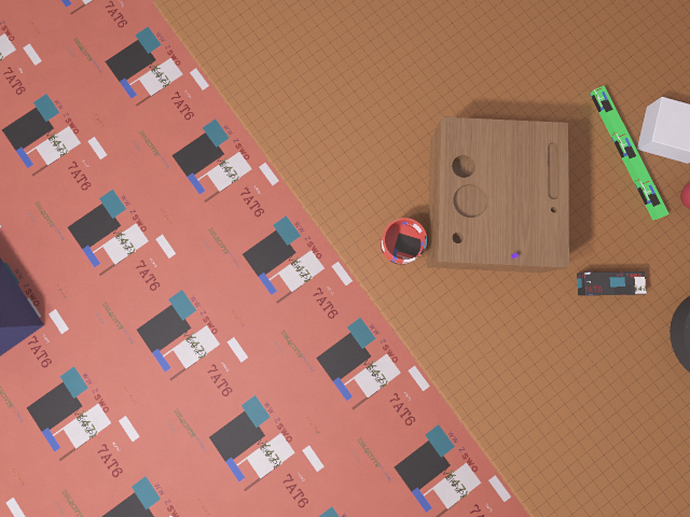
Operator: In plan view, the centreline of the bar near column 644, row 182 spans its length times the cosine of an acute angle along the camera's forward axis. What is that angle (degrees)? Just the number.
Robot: 23
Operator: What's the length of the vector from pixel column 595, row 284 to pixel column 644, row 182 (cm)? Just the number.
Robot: 15
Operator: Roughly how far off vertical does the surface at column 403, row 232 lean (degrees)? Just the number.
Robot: 89
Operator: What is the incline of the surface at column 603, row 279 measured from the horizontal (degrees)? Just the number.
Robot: 0
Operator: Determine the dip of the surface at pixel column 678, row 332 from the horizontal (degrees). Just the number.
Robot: 89
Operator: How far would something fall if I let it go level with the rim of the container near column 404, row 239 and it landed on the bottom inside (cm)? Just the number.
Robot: 3
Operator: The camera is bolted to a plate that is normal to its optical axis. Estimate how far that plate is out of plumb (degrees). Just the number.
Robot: 83
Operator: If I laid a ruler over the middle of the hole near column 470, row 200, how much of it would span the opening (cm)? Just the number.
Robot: 4
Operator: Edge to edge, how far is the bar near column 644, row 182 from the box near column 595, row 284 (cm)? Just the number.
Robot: 7
